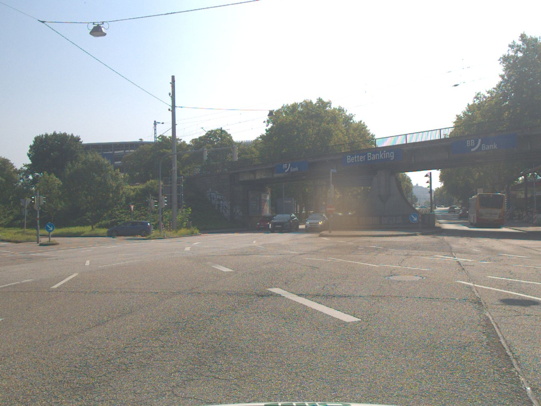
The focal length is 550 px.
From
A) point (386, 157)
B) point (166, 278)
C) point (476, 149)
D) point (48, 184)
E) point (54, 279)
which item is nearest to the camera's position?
point (166, 278)

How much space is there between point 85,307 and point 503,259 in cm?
1187

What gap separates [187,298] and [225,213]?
182 feet

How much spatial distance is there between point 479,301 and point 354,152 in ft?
138

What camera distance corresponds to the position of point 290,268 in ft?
41.7

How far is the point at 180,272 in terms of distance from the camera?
12.6 metres

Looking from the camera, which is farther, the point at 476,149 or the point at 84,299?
the point at 476,149

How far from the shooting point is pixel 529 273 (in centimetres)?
1153

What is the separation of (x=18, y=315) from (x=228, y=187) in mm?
55909

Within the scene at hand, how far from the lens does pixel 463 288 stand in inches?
366

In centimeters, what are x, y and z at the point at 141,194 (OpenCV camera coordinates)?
(-1633, -106, 6912)

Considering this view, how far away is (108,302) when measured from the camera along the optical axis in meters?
8.81

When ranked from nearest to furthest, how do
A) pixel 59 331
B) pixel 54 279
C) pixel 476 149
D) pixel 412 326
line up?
pixel 412 326 → pixel 59 331 → pixel 54 279 → pixel 476 149

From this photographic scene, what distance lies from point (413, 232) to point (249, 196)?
102 feet

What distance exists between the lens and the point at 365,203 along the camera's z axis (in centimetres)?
4706

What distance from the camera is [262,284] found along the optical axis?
10216mm

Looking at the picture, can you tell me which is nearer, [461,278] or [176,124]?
[461,278]

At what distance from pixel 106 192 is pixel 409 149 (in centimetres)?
3423

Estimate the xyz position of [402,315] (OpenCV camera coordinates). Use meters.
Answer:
(1.73, 1.41, 7.14)

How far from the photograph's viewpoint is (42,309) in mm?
8548

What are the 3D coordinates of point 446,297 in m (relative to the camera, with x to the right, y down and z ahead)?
(2.72, 1.40, 8.41)

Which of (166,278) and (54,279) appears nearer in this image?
(166,278)

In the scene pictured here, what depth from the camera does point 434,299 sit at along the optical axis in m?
8.36
